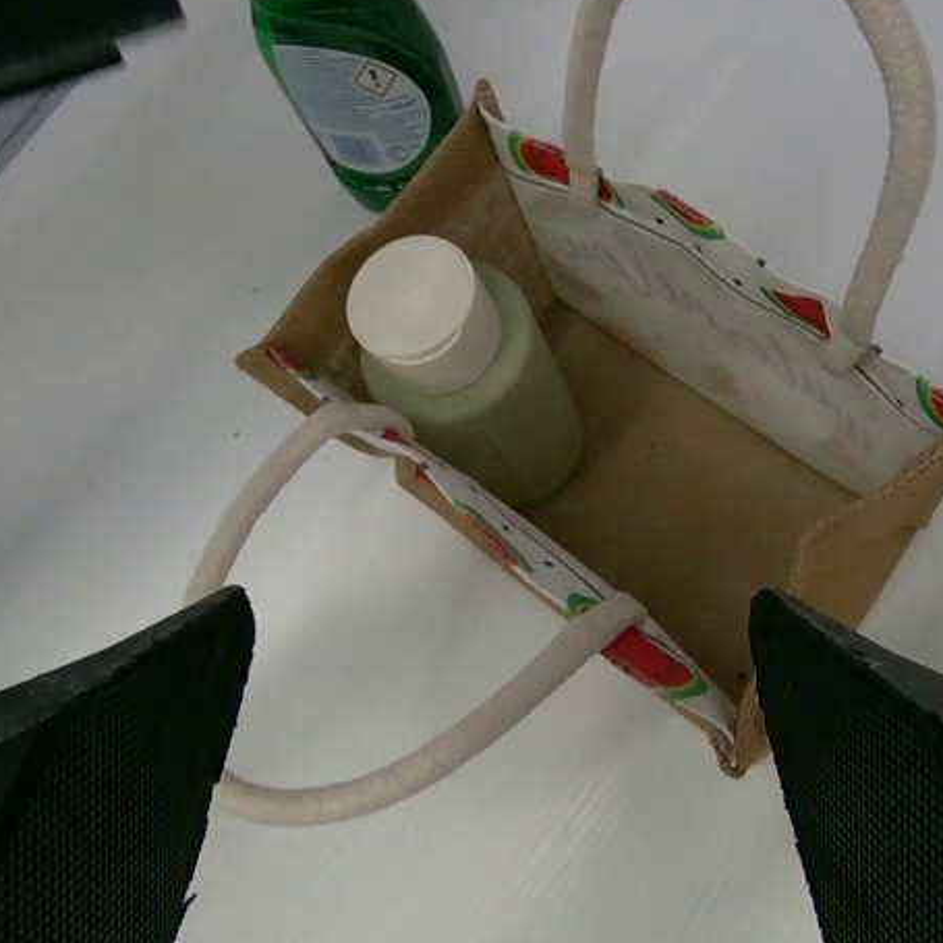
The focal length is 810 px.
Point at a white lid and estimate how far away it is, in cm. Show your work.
Location: (423, 316)
Endpoints: (370, 256), (483, 369)
Span in pixels = sqrt((483 - 370)^2 + (369 - 256)^2) = 160 px
Actual span: about 5.6 cm
Distance = focal length * actual span / span in pixels = 810 * 5.6 / 160 = 28.4 cm
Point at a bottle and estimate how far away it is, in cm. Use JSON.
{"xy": [456, 353], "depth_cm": 28.0}
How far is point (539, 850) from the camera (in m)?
0.364
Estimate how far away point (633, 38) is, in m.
0.480
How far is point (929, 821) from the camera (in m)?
0.086
